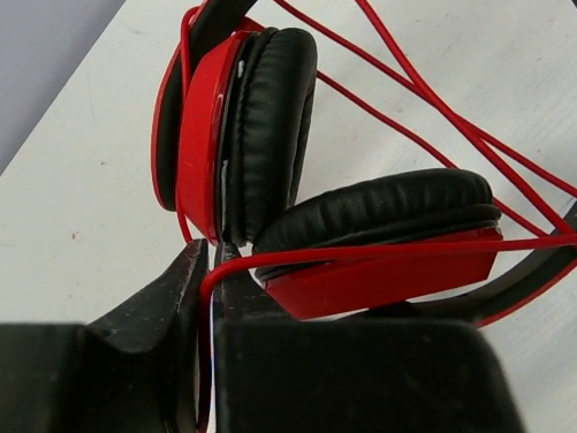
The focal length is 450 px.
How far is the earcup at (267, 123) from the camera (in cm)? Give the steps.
Real size ≈ 7.8 cm
Opposite edges: (250, 239), (282, 30)
Apparent size = √((282 − 250)² + (239 − 30)²) = 211 px
Distance from the camera = focal length × real size / apparent size = 450 × 7.8 / 211 = 16.6 cm
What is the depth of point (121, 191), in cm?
50.4
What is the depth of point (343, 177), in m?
0.361
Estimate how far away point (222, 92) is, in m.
0.158
